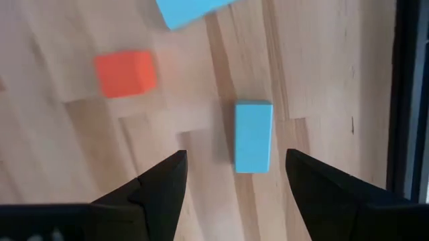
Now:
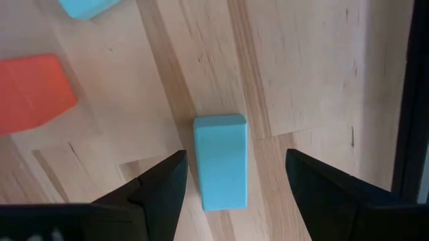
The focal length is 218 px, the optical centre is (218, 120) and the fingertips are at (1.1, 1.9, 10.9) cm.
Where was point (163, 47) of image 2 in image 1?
[218, 49]
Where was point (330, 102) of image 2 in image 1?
[334, 95]
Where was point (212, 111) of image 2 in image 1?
[248, 96]
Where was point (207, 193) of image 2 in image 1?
[239, 158]
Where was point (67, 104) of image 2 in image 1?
[149, 85]
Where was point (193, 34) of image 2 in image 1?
[239, 41]
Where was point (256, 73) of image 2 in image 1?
[280, 70]
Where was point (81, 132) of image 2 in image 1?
[154, 106]
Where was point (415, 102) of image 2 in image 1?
[400, 98]
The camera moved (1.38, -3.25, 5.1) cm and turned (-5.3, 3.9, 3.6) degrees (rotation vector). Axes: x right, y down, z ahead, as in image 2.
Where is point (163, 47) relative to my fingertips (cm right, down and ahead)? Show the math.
Same point in image 1: (218, 49)
Lens distortion: small
Corrected for the turn = (218, 49) rotated by (5.3, -3.9, -3.6) degrees = (198, 26)
Disparity in x = 198 - 163 = 35 px
Pixels from centre = 198 - 218 = -20 px
Depth = (focal length * move right - pixels from centre * move ahead) / disparity = (218 * 1.38 - (-20) * 5.1) / 35 = (300.84 - (-102)) / 35 = 402.84 / 35 = 11.5 cm
Right of the camera = (x - centre x) * depth / focal length = (163 - 218) * 11.5 / 218 = -2.9 cm
Down from the camera = (y - centre y) * depth / focal length = (47 - 120) * 11.5 / 218 = -3.9 cm
From the fingertips = (right, down, depth) - fingertips = (-2.9, -3.9, 11.5) - (1.1, 1.9, 10.9) = (-4.0, -5.8, 0.6) cm
Between the fingers? no
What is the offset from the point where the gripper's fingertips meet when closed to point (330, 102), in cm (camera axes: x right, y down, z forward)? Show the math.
Same point in image 1: (334, 95)
Lens distortion: small
Corrected for the turn = (334, 95) rotated by (5.3, -3.9, -3.6) degrees = (315, 69)
Disparity in y = 69 - 102 = -33 px
Pixels from centre = 69 - 120 = -51 px
Depth = (focal length * move down - pixels from centre * move ahead) / disparity = (218 * (-3.25) - (-51) * 5.1) / (-33) = (-708.5 - (-260.1)) / (-33) = -448.4 / (-33) = 13.6 cm
Right of the camera = (x - centre x) * depth / focal length = (330 - 218) * 13.6 / 218 = 7.0 cm
Down from the camera = (y - centre y) * depth / focal length = (102 - 120) * 13.6 / 218 = -1.1 cm
From the fingertips = (right, down, depth) - fingertips = (7.0, -1.1, 13.6) - (1.1, 1.9, 10.9) = (5.9, -3.0, 2.7) cm
Between the fingers? no
